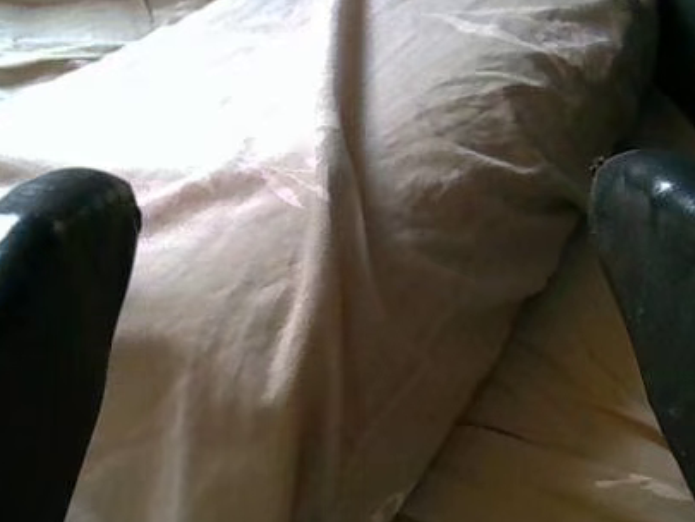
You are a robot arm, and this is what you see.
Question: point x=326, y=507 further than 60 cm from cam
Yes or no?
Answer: no

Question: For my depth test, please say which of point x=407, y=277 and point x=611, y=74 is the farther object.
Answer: point x=611, y=74

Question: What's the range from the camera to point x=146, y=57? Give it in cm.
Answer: 51.2

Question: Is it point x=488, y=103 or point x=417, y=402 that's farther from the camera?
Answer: point x=488, y=103

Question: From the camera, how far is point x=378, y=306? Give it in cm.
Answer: 29.0

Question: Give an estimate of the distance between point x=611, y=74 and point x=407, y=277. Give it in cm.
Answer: 26.8

